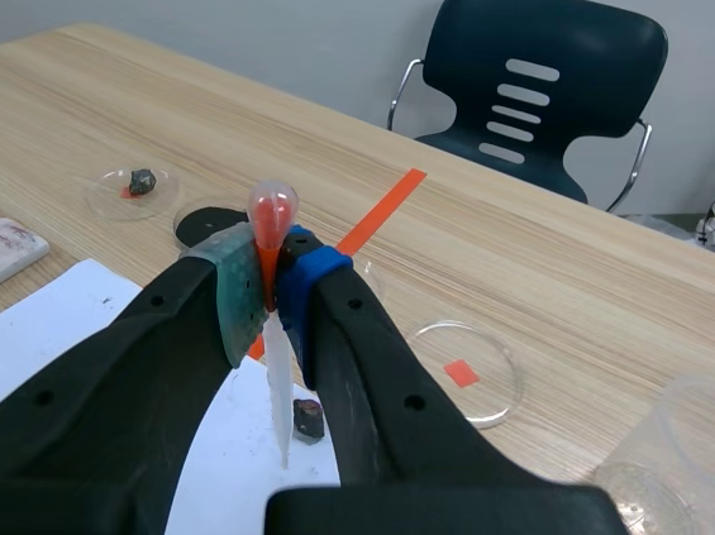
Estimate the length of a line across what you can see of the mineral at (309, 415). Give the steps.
Real size ~ 2.7 cm
Edges: (309, 400), (309, 442)
Apparent size = 442 - 400 = 42 px
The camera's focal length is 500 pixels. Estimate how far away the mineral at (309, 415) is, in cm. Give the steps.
Depth = focal length * real size / apparent size = 500 * 2.7 / 42 = 32.1 cm
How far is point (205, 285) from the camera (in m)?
0.09
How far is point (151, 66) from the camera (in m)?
0.75
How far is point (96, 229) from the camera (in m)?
0.47
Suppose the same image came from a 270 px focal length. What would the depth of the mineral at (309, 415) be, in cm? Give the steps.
Depth = focal length * real size / apparent size = 270 * 2.7 / 42 = 17.4 cm
